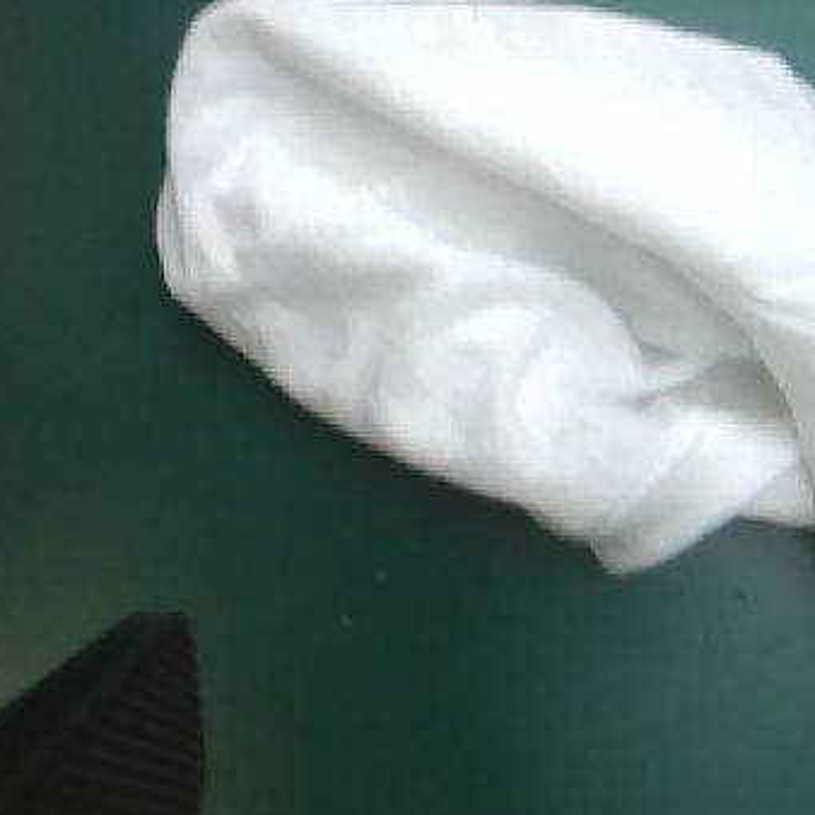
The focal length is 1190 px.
Am I, at my fingertips, closer than 8 cm to the rolled white lobe at pixel (517, 321)?
[a] Yes
[b] No
Answer: [b]
